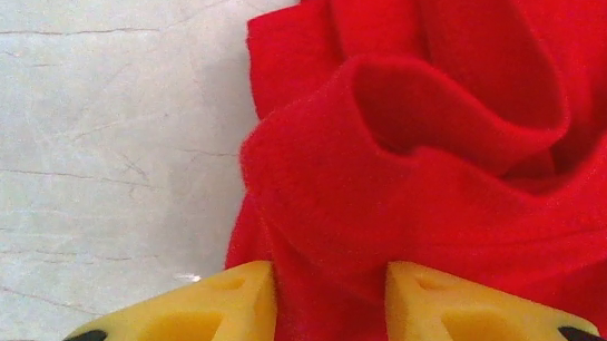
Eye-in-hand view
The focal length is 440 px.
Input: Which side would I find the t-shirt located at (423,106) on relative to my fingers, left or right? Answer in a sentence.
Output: The t-shirt located at (423,106) lies to the gripper's right.
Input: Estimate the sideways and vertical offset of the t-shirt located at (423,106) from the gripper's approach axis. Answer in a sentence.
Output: The in-plane displacement from the gripper axis to the t-shirt located at (423,106) amounts to 0.8 in right and 1.3 in up.
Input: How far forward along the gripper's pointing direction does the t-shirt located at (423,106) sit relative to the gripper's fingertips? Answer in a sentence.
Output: The gripper's remaining advance to be level with the t-shirt located at (423,106) is 0.7 in.
